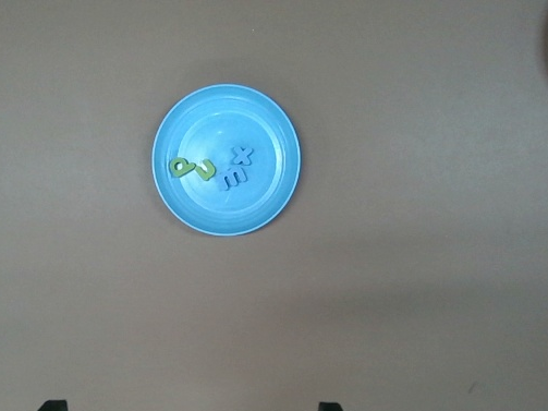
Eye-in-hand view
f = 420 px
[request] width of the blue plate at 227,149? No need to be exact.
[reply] Best guess: 20 cm.
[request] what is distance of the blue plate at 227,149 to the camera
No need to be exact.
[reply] The camera is 58 cm from the blue plate at 227,149.
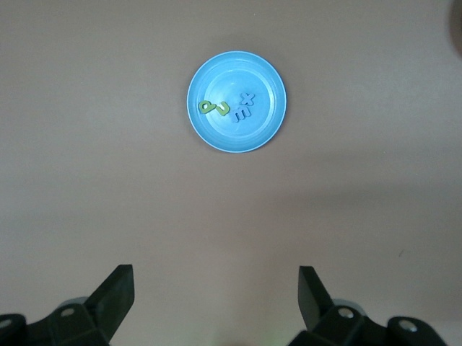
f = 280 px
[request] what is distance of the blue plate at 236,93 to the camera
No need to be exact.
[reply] The camera is 58 cm from the blue plate at 236,93.
